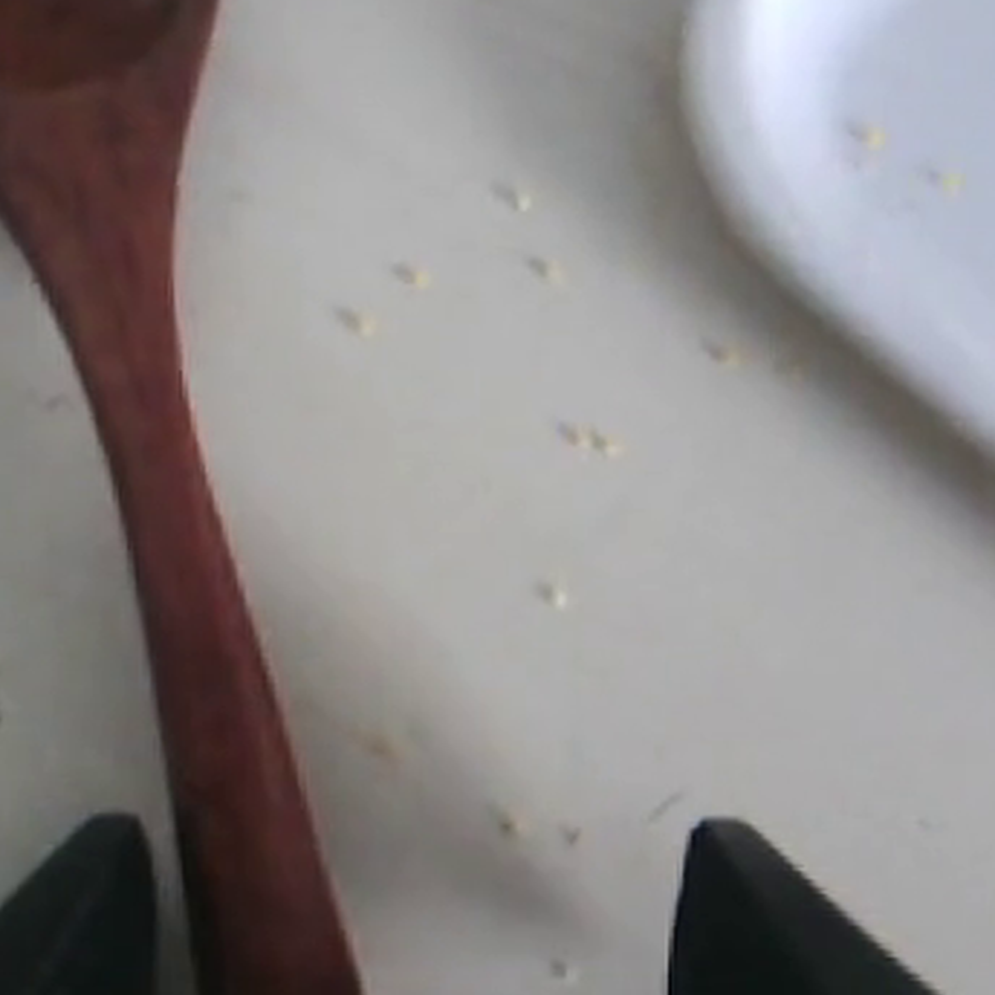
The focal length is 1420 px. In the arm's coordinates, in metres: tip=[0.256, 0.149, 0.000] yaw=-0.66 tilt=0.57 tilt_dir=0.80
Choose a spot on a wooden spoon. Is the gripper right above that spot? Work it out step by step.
Wooden spoon: at (44, 30)
Spot straight below the gripper: (408, 912)
Error right in the image ≈ -0.039 m
Error up in the image ≈ 0.084 m
Image right, in the arm's axes = (cos(yaw), sin(yaw)) = (cos(-0.66), sin(-0.66)) = (0.790, -0.613)
Image up, in the arm's axes = (-sin(yaw), cos(yaw)) = (0.613, 0.790)
Move = error right × image right + error up × image up = -0.039 × (0.790, -0.613) + 0.084 × (0.613, 0.790) = (0.021, 0.090) m
Target = tip + move = (0.256, 0.149) + (0.021, 0.090) = (0.277, 0.239) m
Distance to move = √(0.021² + 0.090²) = 0.092 m
Lined up (within 0.02 m)? 0.092 ≥ 0.02, so no
